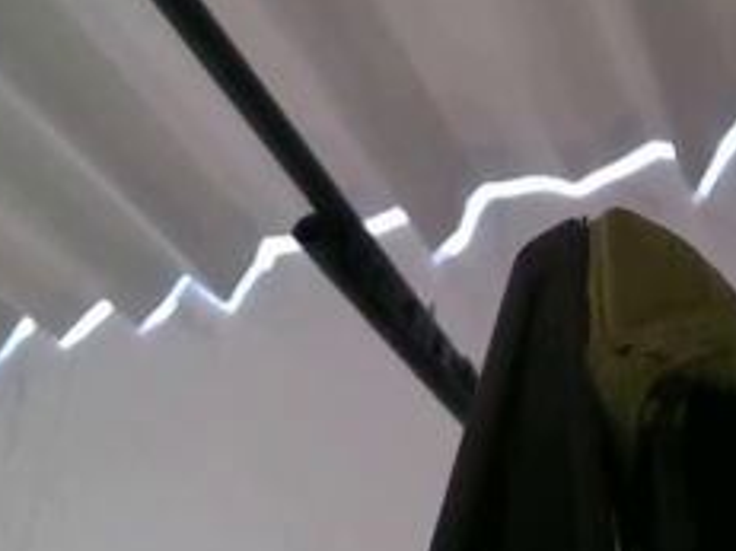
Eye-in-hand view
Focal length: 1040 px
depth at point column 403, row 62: 1.41 m
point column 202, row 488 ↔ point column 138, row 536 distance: 0.12 m
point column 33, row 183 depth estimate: 1.59 m
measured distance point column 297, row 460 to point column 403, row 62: 0.59 m
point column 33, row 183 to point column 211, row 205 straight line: 0.26 m
